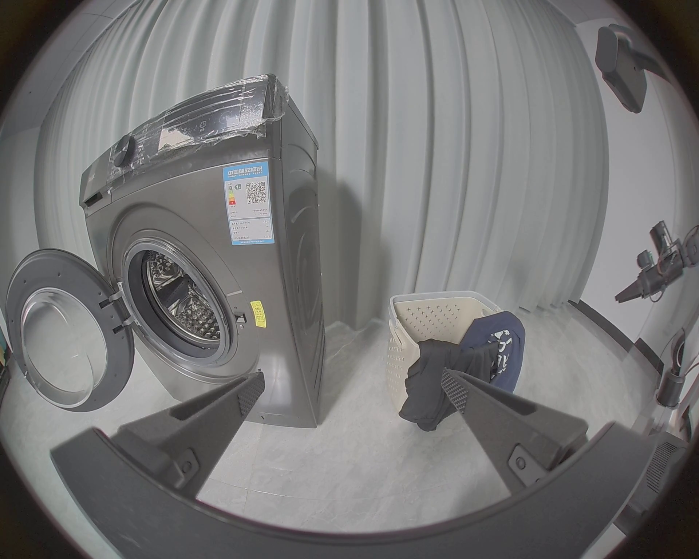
[request] Say the depth of the drum at x=178, y=298.
[reply] 21.2 in.
[request] Where along the depth axis is the grey washing machine at x=218, y=255, counting from the camera?
[reply] 10.2 in.
[request] which one closer to camera, the surface at x=450, y=380 or the surface at x=457, y=349?
[reply] The surface at x=450, y=380.
[request] Work out how far the surface at x=303, y=404 is from the camera's viewpoint.
[reply] 16.7 in.
[request] Guess how far the surface at x=337, y=205 is from the lens.
[reply] 30.8 in.
[request] So how far away from us is the surface at x=463, y=400 in this picture?
[reply] 2.9 in.
